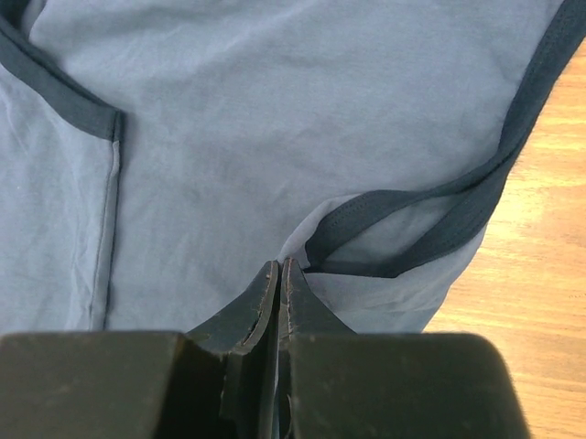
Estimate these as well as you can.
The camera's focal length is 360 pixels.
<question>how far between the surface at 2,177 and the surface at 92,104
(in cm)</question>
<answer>8 cm</answer>
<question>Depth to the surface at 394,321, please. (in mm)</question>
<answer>192 mm</answer>
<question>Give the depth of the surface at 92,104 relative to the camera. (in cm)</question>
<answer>20 cm</answer>
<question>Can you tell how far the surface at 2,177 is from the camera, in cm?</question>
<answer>23 cm</answer>
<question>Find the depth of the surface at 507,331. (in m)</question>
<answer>0.19 m</answer>
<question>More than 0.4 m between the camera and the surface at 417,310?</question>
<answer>No</answer>
